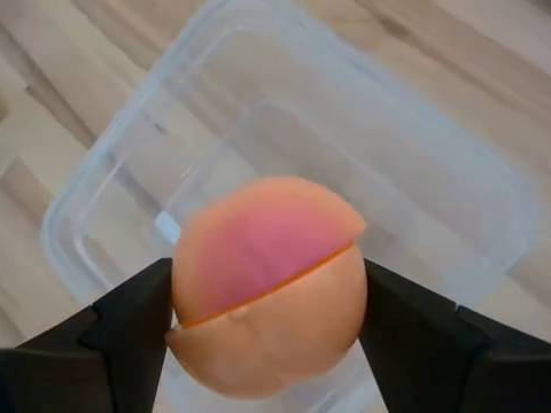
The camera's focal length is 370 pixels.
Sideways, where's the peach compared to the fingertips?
3 mm to the left.
